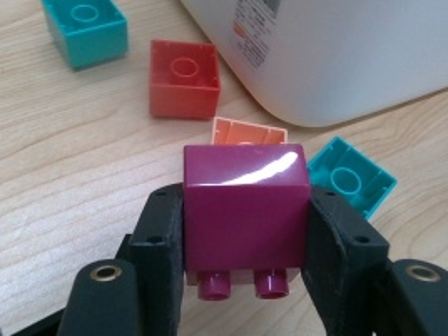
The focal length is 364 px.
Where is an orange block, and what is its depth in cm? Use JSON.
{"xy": [250, 132], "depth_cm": 15.4}
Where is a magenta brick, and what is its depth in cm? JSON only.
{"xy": [244, 215], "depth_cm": 9.2}
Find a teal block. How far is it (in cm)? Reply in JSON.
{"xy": [353, 174], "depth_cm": 15.0}
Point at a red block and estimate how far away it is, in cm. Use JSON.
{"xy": [186, 77], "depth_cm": 16.6}
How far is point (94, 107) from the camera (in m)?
0.176
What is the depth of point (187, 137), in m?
0.175
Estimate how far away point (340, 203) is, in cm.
9.0
